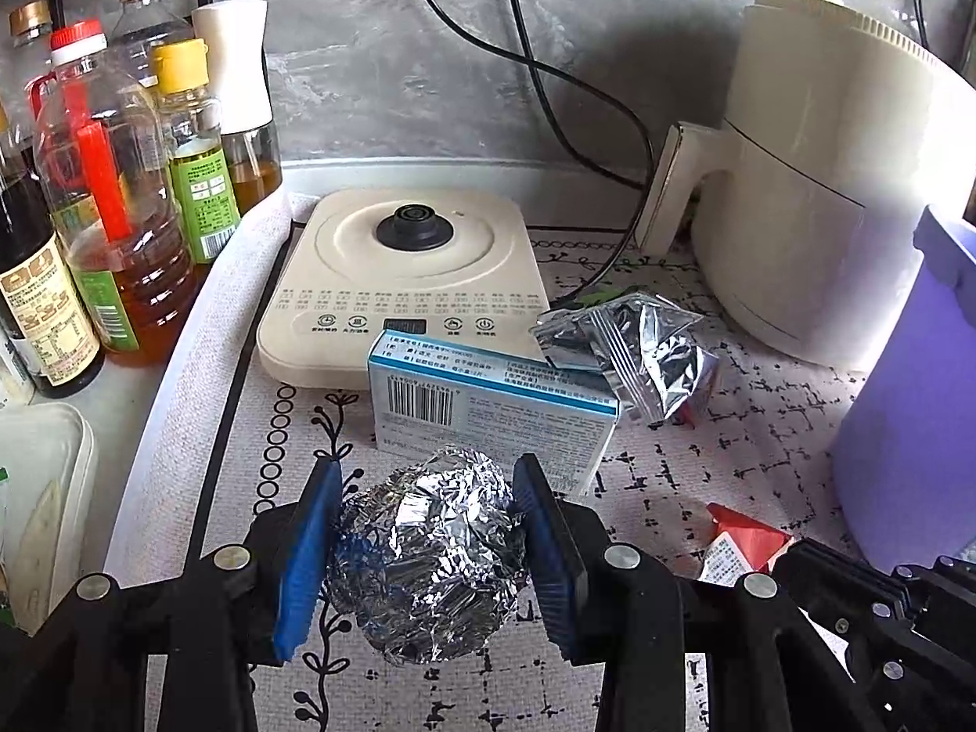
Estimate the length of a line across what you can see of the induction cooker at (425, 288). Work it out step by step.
Real size ~ 16.7 cm
Endpoints: (281, 288), (543, 288)
Size in the image = 543 - 281 = 262 px
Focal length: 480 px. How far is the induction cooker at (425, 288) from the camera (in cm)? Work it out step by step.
Distance from the camera = focal length * real size / size in the image = 480 * 16.7 / 262 = 30.6 cm
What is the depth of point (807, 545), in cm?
11.4
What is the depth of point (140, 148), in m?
0.216
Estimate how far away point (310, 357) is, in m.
0.249
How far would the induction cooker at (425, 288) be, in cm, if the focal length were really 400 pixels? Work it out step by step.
Distance from the camera = focal length * real size / size in the image = 400 * 16.7 / 262 = 25.5 cm
